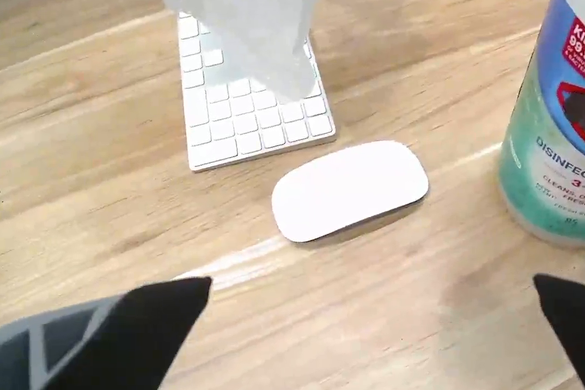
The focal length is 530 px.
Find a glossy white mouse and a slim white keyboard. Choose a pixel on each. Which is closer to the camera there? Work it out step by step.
Glossy white mouse: at (346, 186), depth ≈ 37.3 cm
Slim white keyboard: at (235, 119), depth ≈ 41.8 cm
Comparison: 37.3 < 41.8
Closer to the camera: glossy white mouse
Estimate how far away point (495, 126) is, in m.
0.425
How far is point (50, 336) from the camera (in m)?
0.075
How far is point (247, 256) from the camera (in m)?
0.362
